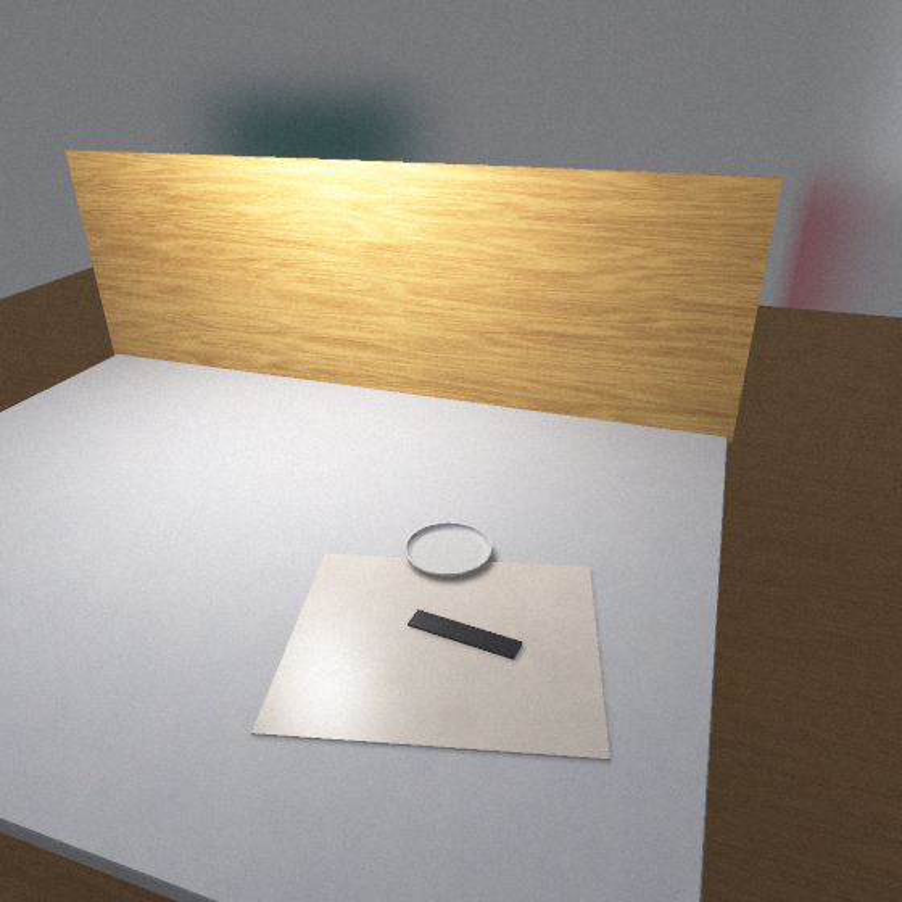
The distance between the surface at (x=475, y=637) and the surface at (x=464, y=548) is 210 mm.
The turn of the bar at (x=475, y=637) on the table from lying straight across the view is 25°.
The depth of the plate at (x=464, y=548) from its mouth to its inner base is 9 mm.
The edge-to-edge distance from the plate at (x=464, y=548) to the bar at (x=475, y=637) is 79 mm.
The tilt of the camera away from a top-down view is 61°.
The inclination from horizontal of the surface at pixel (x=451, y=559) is 0°.
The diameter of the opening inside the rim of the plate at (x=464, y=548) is 134 mm.
